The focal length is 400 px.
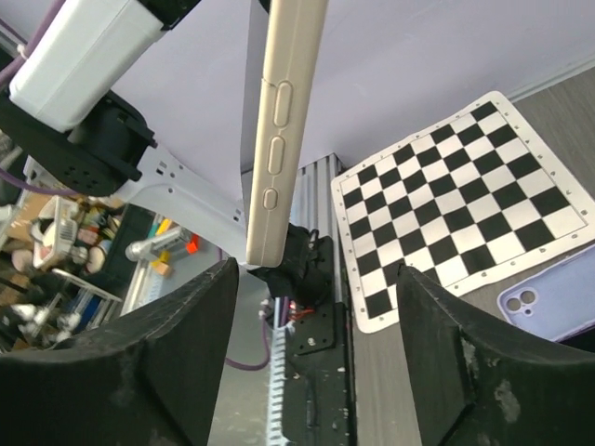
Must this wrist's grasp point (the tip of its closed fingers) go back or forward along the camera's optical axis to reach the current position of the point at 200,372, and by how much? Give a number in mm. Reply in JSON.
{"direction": "back", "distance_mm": 41}

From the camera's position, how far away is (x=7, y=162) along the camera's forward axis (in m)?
0.586

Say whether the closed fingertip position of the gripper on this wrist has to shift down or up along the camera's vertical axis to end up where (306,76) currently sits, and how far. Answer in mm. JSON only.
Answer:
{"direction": "up", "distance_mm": 51}

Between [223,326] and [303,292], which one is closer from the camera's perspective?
[223,326]

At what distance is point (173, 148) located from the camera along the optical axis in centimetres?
82.5

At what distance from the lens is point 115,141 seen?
401 mm

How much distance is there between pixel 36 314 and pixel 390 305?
2.932 m

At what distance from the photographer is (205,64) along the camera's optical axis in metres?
0.685

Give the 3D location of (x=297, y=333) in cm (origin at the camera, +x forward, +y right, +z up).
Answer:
(61.4, 0.0, -16.8)

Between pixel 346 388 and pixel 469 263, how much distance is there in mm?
231

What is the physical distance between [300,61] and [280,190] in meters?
0.035

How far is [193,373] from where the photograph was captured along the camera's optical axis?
4.06 inches

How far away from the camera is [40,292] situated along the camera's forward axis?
9.421ft

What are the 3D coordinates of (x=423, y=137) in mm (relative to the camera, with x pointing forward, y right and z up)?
(697, 223, 150)

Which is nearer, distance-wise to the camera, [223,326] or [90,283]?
[223,326]

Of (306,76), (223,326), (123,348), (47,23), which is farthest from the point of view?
(47,23)

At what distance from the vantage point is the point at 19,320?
276.0 centimetres

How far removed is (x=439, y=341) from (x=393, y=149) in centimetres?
67.1

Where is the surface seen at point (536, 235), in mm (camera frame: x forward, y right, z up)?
(481, 299, -16)

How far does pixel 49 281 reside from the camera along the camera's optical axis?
2.883 metres

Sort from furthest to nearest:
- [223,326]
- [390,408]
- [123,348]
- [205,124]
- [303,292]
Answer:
[205,124] > [303,292] > [390,408] > [223,326] > [123,348]

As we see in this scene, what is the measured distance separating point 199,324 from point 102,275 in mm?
3015

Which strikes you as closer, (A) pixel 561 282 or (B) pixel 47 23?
(B) pixel 47 23

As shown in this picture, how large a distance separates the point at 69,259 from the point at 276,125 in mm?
3153

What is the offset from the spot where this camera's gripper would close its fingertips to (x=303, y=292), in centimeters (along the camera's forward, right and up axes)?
(44.0, 0.3, -8.4)

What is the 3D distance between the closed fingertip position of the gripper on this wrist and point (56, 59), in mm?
290

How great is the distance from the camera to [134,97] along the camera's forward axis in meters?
0.740
